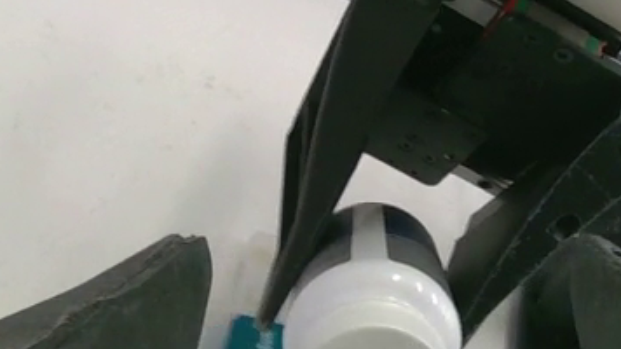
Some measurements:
- the bottle fingertip range: 2.6 cm
